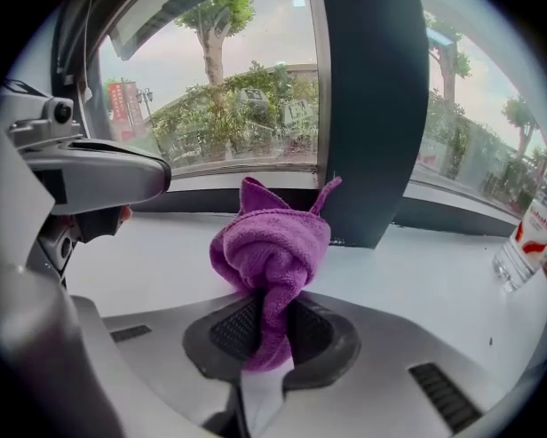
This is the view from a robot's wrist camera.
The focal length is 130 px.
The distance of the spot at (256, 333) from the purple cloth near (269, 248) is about 7 cm.
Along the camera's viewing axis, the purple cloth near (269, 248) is 8 cm out.
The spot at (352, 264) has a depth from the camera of 13 cm.
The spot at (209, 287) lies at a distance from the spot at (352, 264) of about 16 cm.
